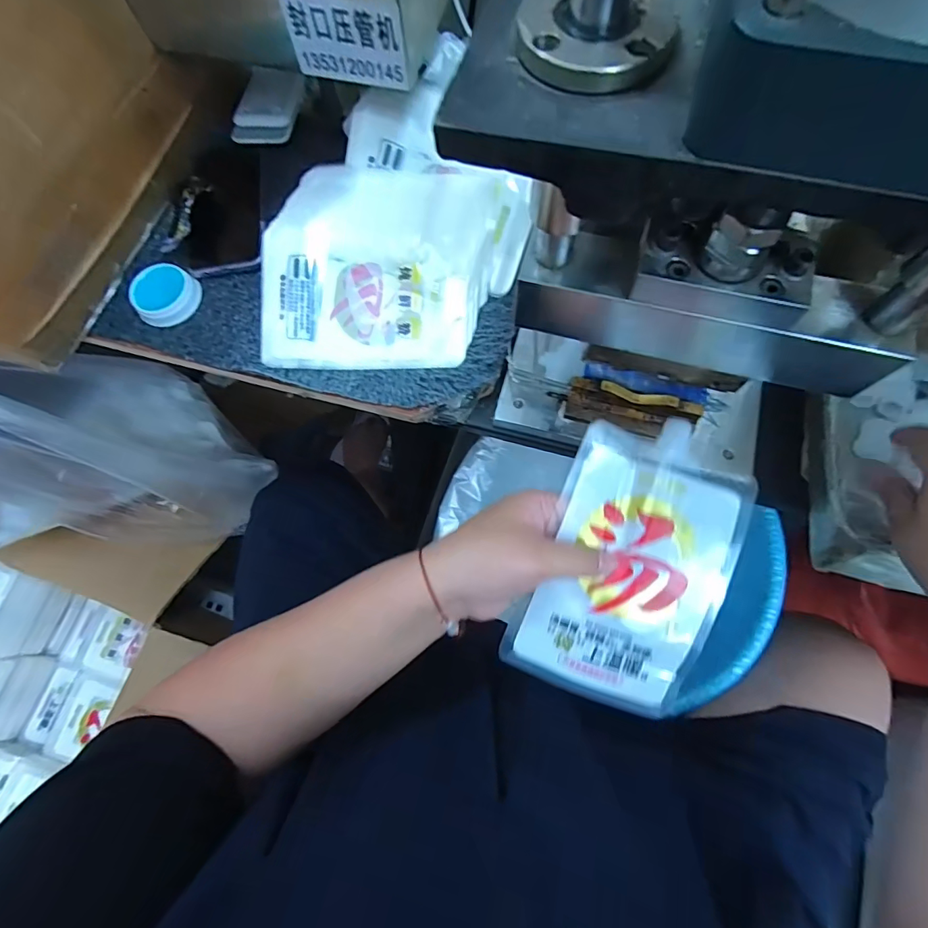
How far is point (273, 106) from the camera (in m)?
0.519
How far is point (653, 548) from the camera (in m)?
0.323
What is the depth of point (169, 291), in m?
0.455
